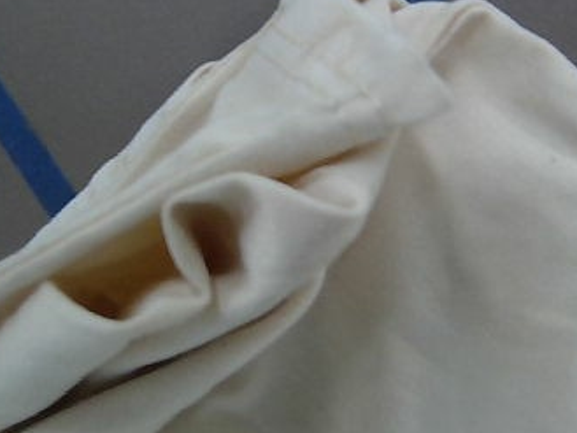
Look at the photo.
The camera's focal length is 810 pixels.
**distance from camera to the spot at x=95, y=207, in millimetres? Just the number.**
190

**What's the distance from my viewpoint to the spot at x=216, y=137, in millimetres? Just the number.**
187

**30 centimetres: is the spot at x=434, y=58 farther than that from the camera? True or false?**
False.

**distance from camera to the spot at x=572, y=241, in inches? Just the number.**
7.6

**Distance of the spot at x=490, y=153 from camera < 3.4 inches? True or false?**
False.

